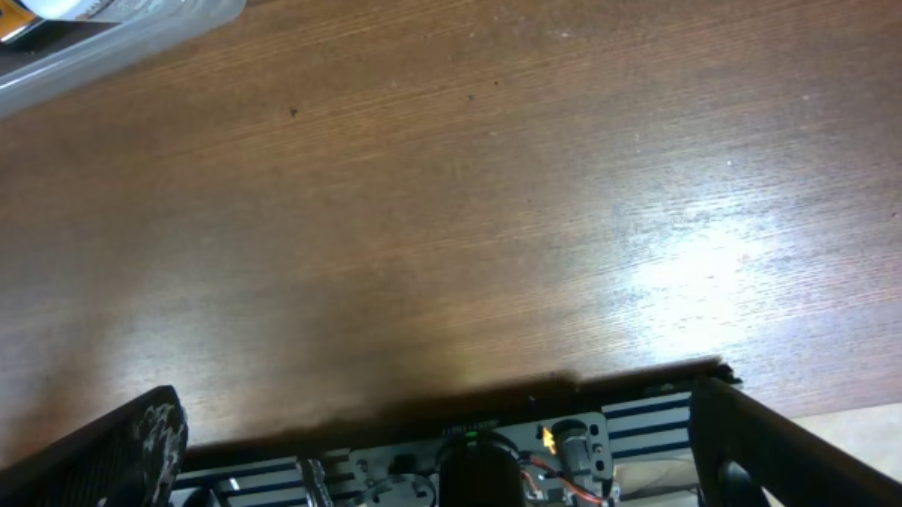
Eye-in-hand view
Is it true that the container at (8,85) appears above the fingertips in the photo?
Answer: yes
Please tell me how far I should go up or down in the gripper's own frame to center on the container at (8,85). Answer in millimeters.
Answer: 28 up
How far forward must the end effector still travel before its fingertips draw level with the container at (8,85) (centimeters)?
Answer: 26.2
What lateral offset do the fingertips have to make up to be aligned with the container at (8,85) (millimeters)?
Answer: 276 to the left
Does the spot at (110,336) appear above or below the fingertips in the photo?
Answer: above
